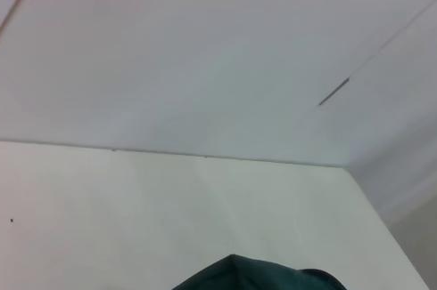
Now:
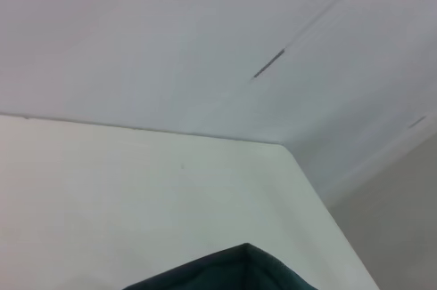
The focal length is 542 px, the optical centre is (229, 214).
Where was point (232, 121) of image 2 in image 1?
[296, 146]
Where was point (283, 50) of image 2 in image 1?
[347, 78]
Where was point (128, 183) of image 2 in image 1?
[202, 208]
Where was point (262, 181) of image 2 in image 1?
[325, 203]
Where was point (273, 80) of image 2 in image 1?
[337, 107]
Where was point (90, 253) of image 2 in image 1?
[171, 274]
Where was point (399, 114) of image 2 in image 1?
out of view
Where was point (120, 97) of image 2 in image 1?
[196, 128]
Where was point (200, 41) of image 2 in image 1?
[270, 75]
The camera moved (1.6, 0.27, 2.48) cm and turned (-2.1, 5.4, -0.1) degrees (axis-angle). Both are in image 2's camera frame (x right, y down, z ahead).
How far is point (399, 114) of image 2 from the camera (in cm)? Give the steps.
In image 1: out of view, so can't triangulate
Depth ≈ 102.9 cm
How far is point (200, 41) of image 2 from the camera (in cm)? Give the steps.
In image 1: (270, 75)
Lens distortion: small
Corrected for the turn = (270, 75) rotated by (2.1, -5.4, 0.1) degrees = (219, 54)
Shift in x = 219 - 200 = 19 px
Pixels from centre = 219 - 229 = -10 px
Depth = (focal length * move right - pixels from centre * move ahead) / shift = (542 * 1.6 - (-10) * 2.48) / 19 = (867.2 - (-24.8)) / 19 = 892 / 19 = 46.9 cm
